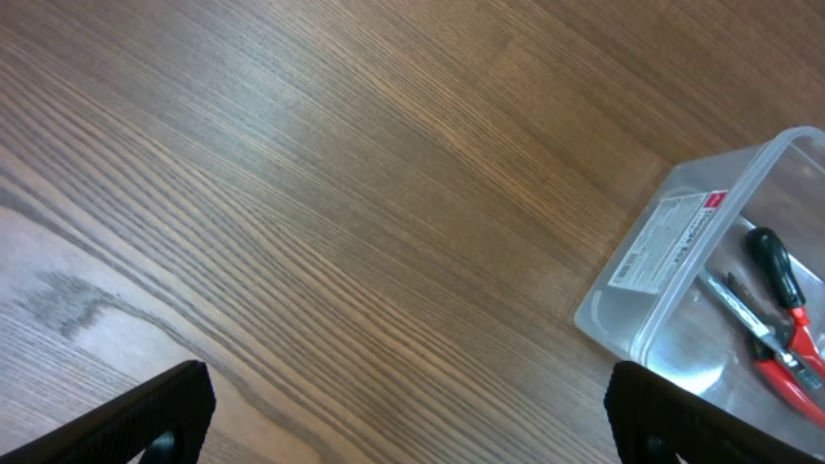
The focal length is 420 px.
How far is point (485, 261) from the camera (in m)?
0.325
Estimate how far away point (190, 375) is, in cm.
8.7
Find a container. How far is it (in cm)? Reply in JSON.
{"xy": [649, 313], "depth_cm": 24.4}
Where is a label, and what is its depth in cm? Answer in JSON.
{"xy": [683, 213], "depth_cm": 28.0}
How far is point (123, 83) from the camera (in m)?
0.290
